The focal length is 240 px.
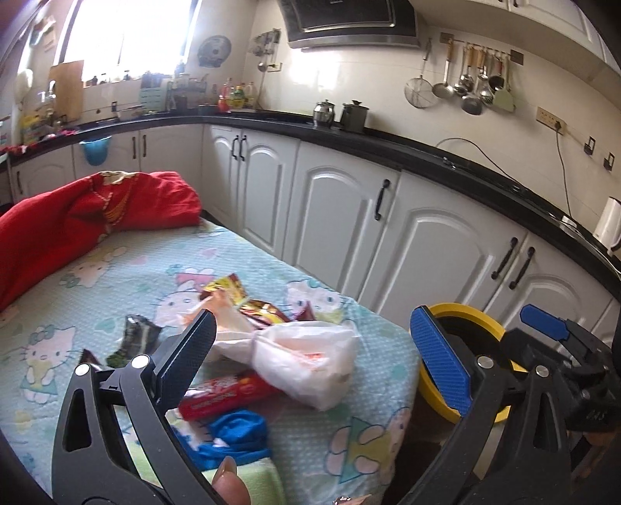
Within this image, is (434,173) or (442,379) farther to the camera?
(434,173)

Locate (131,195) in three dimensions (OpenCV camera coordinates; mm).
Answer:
(-337, -98, 353)

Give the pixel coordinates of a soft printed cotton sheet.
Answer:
(97, 272)

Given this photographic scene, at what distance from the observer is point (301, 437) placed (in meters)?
0.158

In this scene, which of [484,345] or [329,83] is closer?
[484,345]

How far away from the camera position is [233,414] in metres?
0.147

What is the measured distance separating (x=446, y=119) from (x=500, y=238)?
73.3 centimetres

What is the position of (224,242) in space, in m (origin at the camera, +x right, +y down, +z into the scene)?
(-0.145, -0.009, 0.391)

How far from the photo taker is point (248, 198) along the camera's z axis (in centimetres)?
113.5

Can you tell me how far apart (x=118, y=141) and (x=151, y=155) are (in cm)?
23.7

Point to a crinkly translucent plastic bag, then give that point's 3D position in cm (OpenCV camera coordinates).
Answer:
(311, 357), at (0.1, 7.1, 14.4)

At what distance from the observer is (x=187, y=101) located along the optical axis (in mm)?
1402

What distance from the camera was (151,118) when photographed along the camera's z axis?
3.735 feet

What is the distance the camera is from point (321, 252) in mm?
909

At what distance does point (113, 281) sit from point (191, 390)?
0.701 feet

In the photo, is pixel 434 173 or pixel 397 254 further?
pixel 397 254

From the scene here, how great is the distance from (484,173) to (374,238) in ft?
2.164

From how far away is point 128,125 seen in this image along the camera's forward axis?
34.69 inches

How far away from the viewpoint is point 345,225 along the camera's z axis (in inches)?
31.33
